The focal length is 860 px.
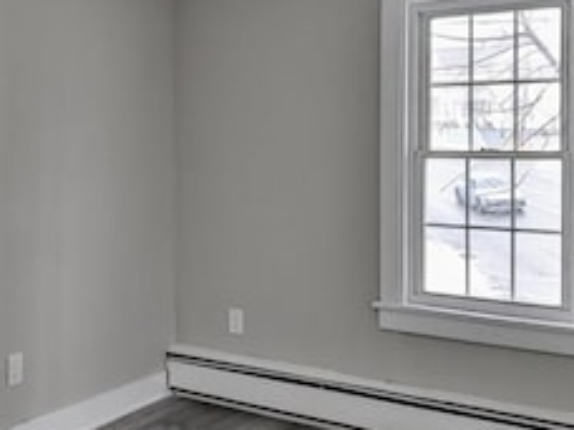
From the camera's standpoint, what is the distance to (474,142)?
3.88m

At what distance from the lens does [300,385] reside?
4.23m

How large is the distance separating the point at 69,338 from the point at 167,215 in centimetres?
95

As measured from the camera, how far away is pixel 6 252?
3541mm

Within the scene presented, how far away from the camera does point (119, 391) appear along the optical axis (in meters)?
4.25

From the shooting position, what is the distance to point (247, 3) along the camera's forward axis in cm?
433

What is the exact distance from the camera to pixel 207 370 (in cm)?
448

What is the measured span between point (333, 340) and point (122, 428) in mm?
1093

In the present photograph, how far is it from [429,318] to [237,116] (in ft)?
4.50

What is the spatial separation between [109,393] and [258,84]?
1.70m

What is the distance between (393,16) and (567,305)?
1441 millimetres

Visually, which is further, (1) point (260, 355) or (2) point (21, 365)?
(1) point (260, 355)

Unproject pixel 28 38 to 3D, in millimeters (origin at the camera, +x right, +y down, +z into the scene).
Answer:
(-1117, -763, 3592)

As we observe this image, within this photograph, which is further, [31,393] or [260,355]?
[260,355]

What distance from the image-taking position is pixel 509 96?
12.4 ft

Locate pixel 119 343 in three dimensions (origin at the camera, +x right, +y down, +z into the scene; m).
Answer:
(-0.84, 0.64, 4.25)

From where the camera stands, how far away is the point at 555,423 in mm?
3692

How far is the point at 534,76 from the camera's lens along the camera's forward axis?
12.3 feet

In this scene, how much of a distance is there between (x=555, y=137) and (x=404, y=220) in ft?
2.38

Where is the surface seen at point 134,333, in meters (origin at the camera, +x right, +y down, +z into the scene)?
(-0.79, 0.60, 4.36)
